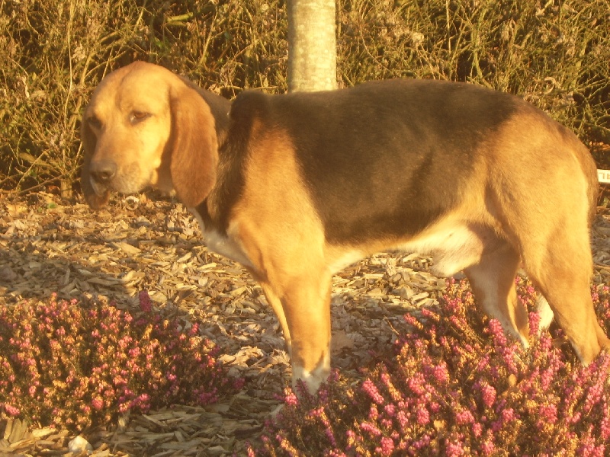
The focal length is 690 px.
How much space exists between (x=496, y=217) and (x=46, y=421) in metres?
2.62

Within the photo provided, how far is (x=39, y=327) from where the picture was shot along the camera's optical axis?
4.10 meters

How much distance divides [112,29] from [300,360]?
624 cm

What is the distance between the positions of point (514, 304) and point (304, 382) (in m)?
1.57

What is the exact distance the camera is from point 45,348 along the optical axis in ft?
13.4

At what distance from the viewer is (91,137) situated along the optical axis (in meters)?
3.91

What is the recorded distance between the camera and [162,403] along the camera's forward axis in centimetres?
386

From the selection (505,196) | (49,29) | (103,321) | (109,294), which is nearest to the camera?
(505,196)

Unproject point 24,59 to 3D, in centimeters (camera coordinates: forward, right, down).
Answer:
(866, -352, -213)

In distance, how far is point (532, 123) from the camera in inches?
143

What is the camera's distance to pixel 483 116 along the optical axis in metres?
3.70

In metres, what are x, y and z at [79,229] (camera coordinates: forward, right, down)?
(7.09, -2.32, 0.01)

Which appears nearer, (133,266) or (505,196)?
(505,196)

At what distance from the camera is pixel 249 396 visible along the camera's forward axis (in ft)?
13.4

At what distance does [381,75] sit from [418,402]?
6126 mm

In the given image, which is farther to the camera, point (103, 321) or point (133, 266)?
point (133, 266)

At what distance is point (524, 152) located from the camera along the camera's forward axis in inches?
139

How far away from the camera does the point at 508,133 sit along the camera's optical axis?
360 cm

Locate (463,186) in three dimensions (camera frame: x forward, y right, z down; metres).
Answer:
(3.67, 0.85, -0.23)

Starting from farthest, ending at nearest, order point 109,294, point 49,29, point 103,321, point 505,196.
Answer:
point 49,29 → point 109,294 → point 103,321 → point 505,196

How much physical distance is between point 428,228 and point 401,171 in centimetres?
36

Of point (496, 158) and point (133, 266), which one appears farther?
point (133, 266)

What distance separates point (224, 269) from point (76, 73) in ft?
12.8
